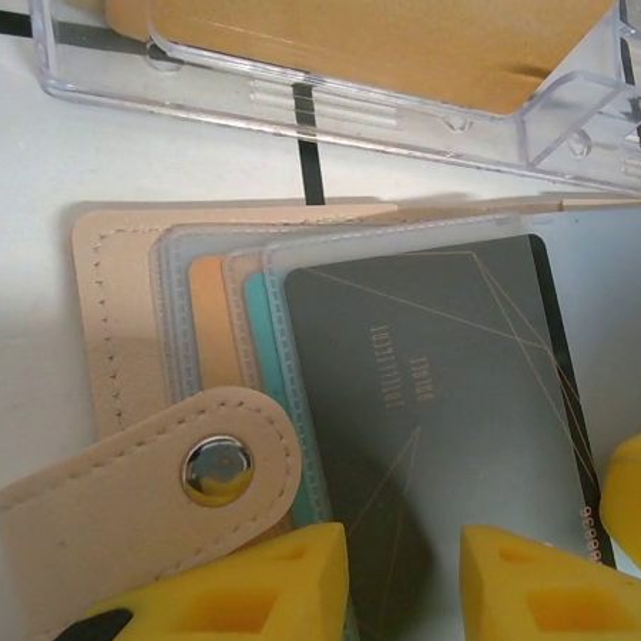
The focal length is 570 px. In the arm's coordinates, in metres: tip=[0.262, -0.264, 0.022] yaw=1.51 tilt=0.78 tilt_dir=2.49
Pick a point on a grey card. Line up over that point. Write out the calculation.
Grey card: at (440, 406)
Going straight down, the gripper lands at: (393, 547)
Gap right in the picture ≈ 0.009 m
Gap up in the picture ≈ 0.024 m
Picture right, in the arm's axes = (cos(yaw), sin(yaw)) = (cos(1.51), sin(1.51)) = (0.061, 0.998)
Picture up, in the arm's axes = (-sin(yaw), cos(yaw)) = (-0.998, 0.061)
Move = gap right × picture right + gap up × picture up = 0.009 × (0.061, 0.998) + 0.024 × (-0.998, 0.061) = (-0.023, 0.010) m
Target = tip + move = (0.262, -0.264) + (-0.023, 0.010) = (0.239, -0.254) m
Length of the move = √((-0.023)² + 0.010²) = 0.025 m
Lined up before moving (within 0.02 m)? 0.025 ≥ 0.02, so no
